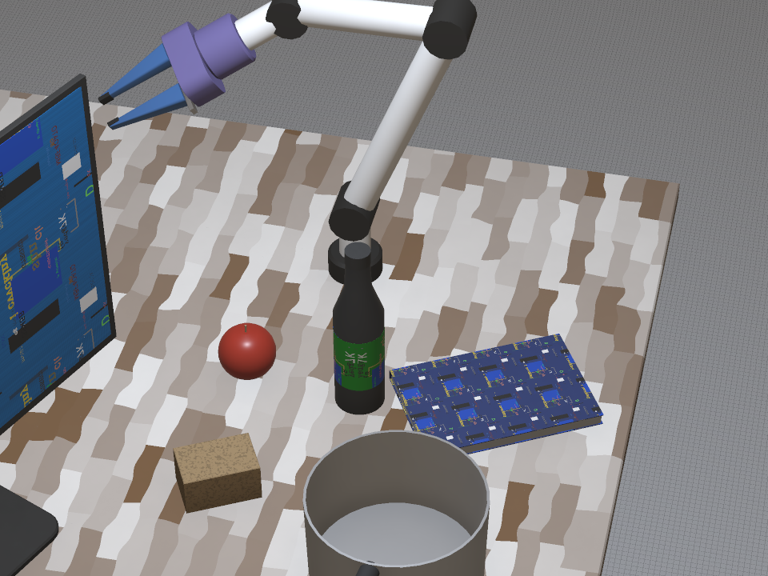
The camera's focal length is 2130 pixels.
Input: What width must the gripper clear to close on the bottle (m)?
Output: Approx. 0.06 m
Input: The length of the book is what (m)?
Output: Approx. 0.22 m
Input: Width of the box please. I need it in m.
Output: Approx. 0.09 m
